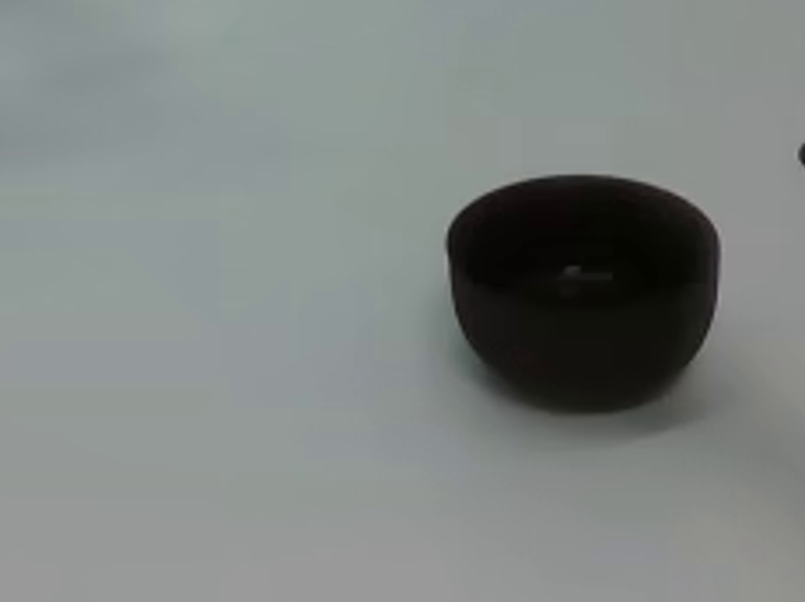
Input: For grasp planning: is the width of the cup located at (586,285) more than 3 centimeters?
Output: yes
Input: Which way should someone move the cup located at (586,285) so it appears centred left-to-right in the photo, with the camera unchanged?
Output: left
